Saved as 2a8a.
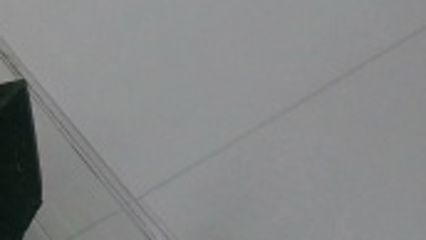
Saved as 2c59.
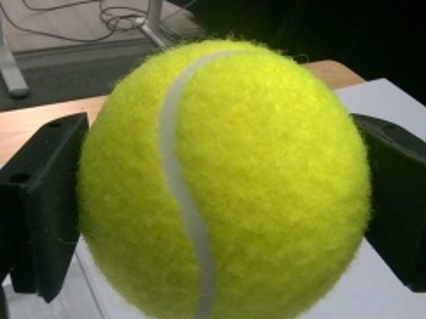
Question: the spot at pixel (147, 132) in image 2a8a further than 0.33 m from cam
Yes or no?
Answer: no

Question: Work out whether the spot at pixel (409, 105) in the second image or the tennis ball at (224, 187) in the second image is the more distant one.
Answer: Looking at the spot at pixel (409, 105) in the second image and the tennis ball at (224, 187) in the second image, the one further back is the spot at pixel (409, 105) in the second image.

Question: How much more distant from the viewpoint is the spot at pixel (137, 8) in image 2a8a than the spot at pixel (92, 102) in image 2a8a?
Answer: The front-to-back separation from the spot at pixel (92, 102) in image 2a8a back to the spot at pixel (137, 8) in image 2a8a is 0.048 m.

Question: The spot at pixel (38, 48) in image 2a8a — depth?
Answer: The distance from the camera to the spot at pixel (38, 48) in image 2a8a comes out to 0.244 m.

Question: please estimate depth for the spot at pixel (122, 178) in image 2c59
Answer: The spot at pixel (122, 178) in image 2c59 appears at a camera distance of 0.077 m.

